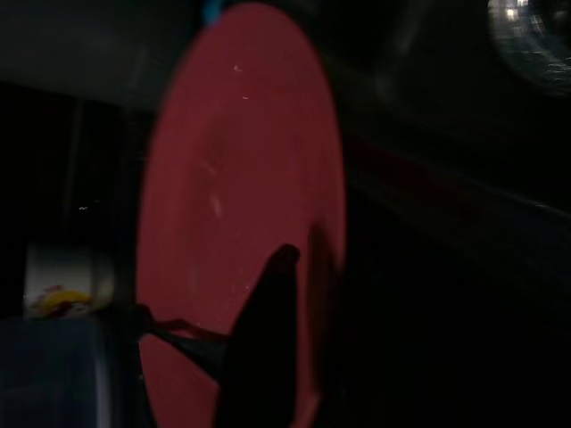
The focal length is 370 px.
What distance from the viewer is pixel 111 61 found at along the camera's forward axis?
23.9cm

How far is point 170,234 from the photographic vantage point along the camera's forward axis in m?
0.223

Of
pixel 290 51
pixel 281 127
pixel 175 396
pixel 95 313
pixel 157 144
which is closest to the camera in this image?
pixel 290 51

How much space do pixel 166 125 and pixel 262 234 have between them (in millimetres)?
111

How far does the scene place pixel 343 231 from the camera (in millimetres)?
84

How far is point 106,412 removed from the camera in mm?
332

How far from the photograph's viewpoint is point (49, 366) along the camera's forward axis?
13.87 inches

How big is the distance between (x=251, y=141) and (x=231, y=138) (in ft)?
0.063

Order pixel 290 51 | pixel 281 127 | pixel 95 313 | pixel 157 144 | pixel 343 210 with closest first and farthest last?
pixel 343 210, pixel 290 51, pixel 281 127, pixel 157 144, pixel 95 313

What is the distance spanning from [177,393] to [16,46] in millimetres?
218

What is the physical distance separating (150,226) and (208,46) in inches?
4.71

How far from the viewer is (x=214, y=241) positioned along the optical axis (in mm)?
190

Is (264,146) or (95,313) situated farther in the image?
(95,313)

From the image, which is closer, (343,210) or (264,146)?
(343,210)

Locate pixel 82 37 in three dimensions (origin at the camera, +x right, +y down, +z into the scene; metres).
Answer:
(-0.128, -0.107, 0.224)

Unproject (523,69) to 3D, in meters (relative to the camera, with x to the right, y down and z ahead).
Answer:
(0.158, -0.093, 0.240)

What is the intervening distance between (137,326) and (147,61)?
17.5 centimetres

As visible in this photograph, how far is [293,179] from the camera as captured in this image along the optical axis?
13.2cm

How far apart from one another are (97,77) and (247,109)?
14.3cm

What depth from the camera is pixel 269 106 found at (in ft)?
0.482

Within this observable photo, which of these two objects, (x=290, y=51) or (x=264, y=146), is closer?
(x=290, y=51)

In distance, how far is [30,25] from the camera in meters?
0.210

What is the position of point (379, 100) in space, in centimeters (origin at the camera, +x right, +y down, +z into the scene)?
(8.7, -10.2, 33.9)
